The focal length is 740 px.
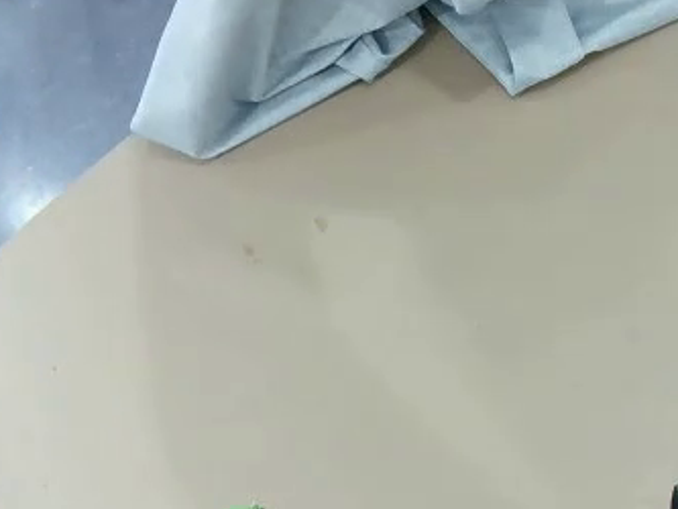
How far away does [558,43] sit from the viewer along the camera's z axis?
0.497 m

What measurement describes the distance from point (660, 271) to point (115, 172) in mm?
435

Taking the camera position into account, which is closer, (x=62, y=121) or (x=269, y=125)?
(x=269, y=125)

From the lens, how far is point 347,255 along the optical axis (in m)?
0.507

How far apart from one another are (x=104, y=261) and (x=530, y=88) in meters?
0.355

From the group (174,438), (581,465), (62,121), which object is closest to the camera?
(581,465)

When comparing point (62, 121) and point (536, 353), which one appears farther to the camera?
point (62, 121)

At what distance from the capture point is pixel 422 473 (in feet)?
1.444

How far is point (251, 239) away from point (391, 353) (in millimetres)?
139

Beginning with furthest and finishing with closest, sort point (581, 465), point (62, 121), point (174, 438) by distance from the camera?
point (62, 121) → point (174, 438) → point (581, 465)

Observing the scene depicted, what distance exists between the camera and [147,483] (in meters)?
0.500

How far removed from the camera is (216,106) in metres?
0.542

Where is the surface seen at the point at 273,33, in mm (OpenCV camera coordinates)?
(-49, -163, 526)

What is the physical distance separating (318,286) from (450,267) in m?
0.092

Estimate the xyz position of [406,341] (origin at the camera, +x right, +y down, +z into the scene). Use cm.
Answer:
(4.3, 5.6, 47.2)

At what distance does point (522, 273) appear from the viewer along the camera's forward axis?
0.462 metres

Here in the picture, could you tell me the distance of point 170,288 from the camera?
54.7cm

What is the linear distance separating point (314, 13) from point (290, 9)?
0.81 inches

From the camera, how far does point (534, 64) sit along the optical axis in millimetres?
499

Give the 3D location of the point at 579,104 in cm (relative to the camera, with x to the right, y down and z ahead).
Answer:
(16.6, -10.5, 48.7)

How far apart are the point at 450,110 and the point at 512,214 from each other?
9.3 cm

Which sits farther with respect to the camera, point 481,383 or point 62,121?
point 62,121

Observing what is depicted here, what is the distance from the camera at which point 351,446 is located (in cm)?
46.1
